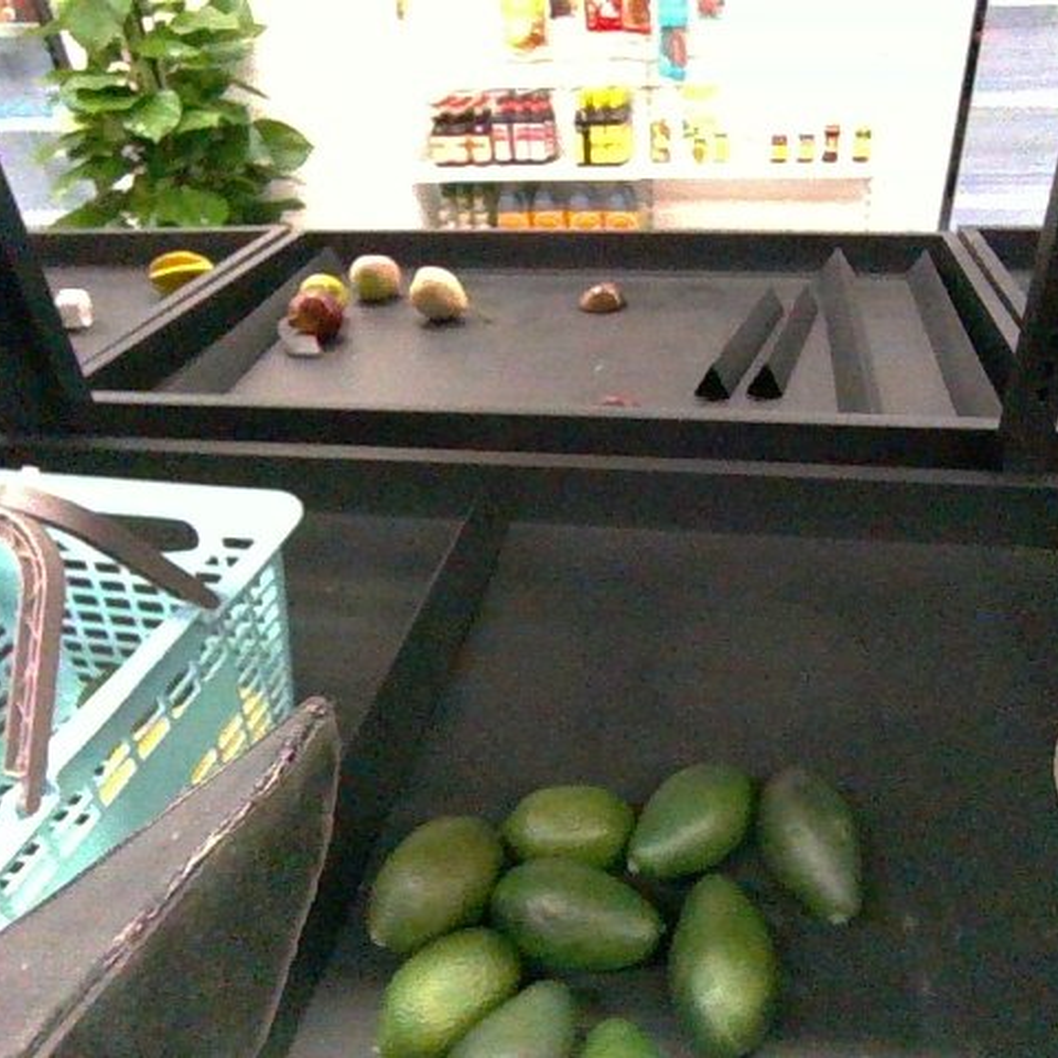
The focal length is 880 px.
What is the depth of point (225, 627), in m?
0.51
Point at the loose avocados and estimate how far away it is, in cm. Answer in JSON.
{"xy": [578, 907], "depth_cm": 48.8}
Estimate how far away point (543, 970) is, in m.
0.49
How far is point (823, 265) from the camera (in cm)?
150.8
